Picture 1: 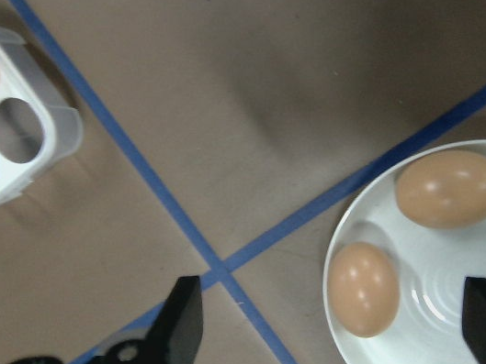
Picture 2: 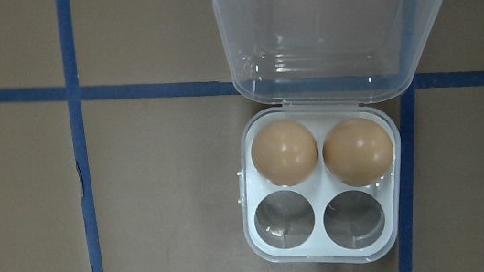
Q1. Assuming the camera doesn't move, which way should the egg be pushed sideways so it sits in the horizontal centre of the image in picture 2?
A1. left

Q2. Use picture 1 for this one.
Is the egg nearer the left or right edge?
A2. right

